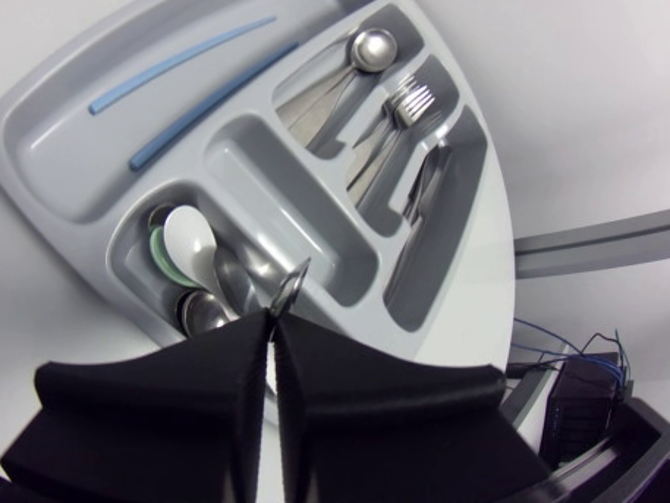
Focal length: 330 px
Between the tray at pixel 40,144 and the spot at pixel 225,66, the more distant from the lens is the spot at pixel 225,66.
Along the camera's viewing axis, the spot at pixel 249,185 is 0.19 m out.
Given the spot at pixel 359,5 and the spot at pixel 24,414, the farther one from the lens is the spot at pixel 359,5.
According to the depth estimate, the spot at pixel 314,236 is 0.22 m from the camera.
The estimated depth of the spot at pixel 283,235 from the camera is 0.20 m.
